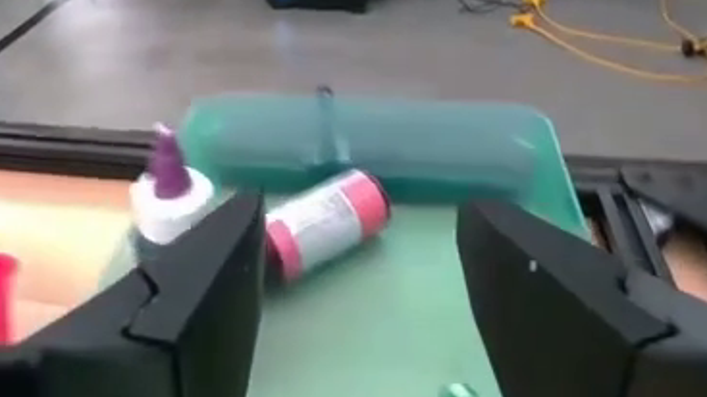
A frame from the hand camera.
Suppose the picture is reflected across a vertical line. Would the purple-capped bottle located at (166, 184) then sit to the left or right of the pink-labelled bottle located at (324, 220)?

right

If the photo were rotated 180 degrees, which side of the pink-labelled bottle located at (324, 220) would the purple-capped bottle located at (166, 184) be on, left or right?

right

